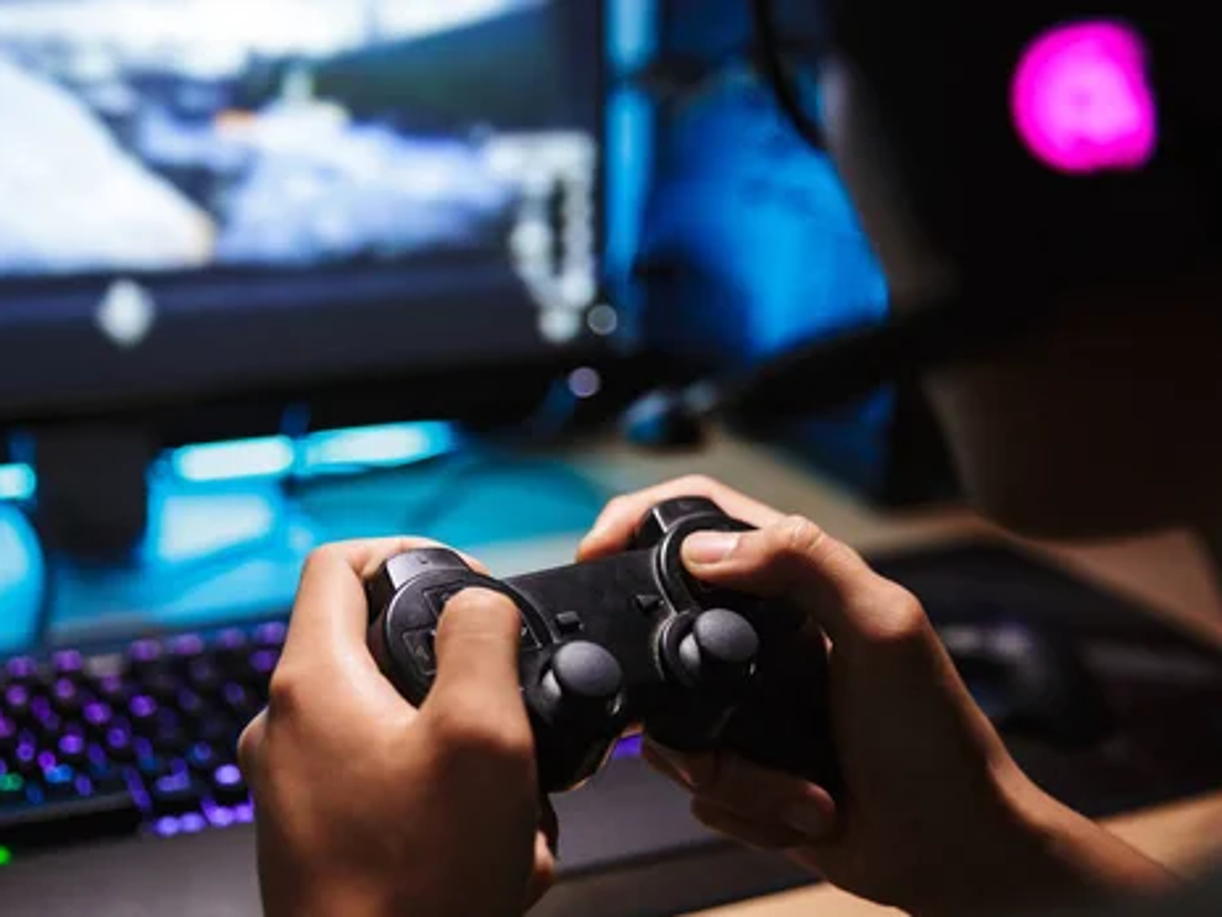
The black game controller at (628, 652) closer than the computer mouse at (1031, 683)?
yes

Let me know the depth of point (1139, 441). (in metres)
0.754m

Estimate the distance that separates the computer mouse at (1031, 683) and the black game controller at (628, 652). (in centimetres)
28.0cm

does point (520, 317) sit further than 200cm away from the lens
no

